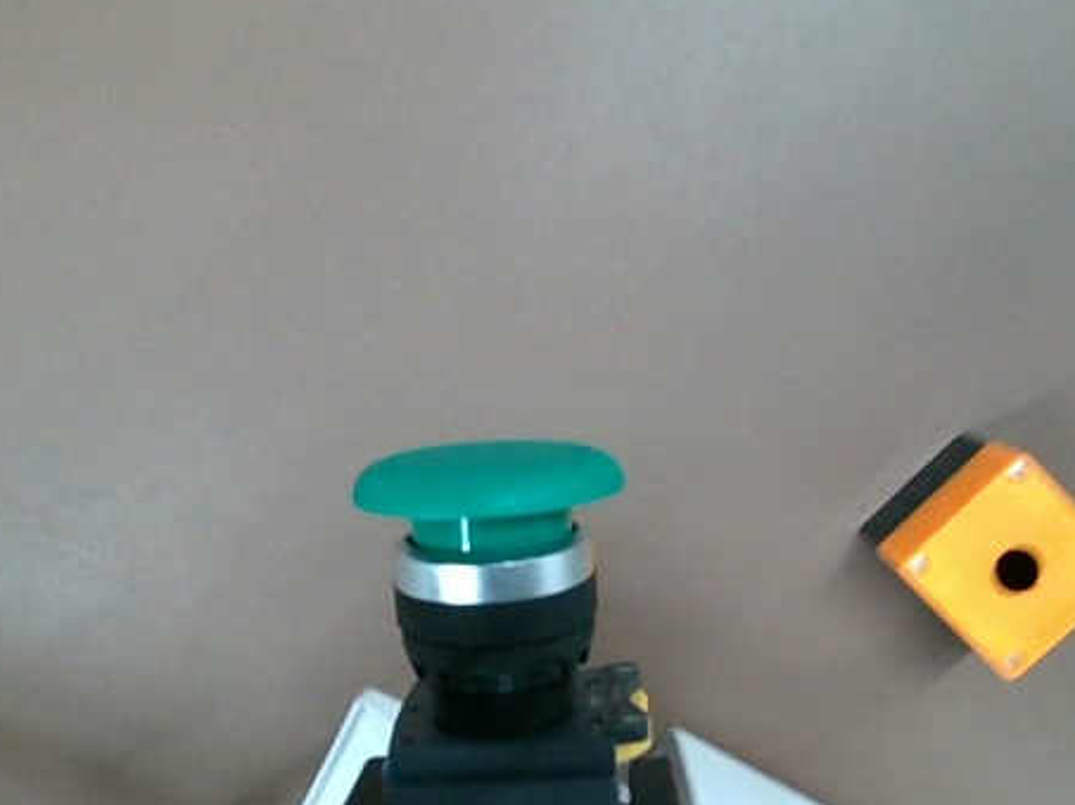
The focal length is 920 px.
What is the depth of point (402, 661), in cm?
47.8
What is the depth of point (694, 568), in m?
0.47
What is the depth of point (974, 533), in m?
0.40
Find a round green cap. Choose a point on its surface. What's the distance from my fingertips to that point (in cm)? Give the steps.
Where the fingertips would meet: pixel (516, 803), depth ≈ 16.4 cm
Round green cap: pixel (485, 502), depth ≈ 12.3 cm
Forward = object depth - fingertip depth = 12.3 - 16.4 = -4.1 cm
Right of the fingertips ≈ -0.2 cm
Down from the fingertips ≈ -5.5 cm
Straight-line distance = sqrt(forward^2 + right^2 + down^2) = sqrt((-4.1)^2 + (-0.2)^2 + (-5.5)^2) = 6.9 cm
